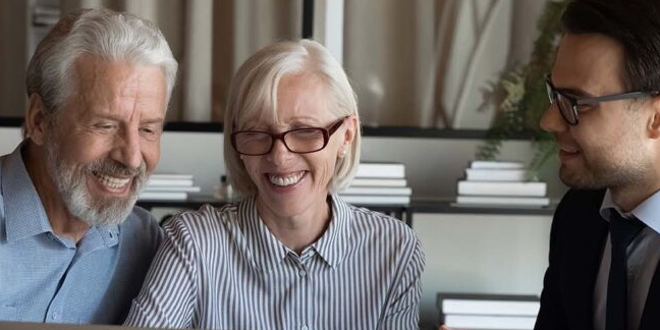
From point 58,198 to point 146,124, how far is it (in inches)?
9.2

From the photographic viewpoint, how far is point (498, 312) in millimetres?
3635

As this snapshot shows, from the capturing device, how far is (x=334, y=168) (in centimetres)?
209

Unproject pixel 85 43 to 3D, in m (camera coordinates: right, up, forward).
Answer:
(-0.47, 0.23, 2.01)

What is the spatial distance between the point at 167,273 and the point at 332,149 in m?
0.39

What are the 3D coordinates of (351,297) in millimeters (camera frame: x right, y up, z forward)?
(42, -257, 2028)

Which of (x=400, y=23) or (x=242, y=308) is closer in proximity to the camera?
(x=242, y=308)

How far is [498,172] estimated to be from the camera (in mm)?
3766

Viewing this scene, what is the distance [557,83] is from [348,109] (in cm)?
40

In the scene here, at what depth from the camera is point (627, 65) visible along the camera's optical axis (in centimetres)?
191

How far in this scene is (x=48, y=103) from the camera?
6.72ft

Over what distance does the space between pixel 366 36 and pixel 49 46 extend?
6.95 ft

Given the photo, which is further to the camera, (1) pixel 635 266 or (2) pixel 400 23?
(2) pixel 400 23

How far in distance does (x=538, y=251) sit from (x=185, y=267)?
2.30 meters

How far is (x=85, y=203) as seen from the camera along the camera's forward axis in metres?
1.99

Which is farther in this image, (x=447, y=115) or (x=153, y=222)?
(x=447, y=115)

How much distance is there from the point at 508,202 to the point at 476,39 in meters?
0.68

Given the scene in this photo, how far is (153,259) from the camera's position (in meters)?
2.13

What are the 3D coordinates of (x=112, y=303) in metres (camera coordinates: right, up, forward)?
(-0.43, -0.27, 2.07)

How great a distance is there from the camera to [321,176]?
2027mm

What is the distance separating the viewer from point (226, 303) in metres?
2.01
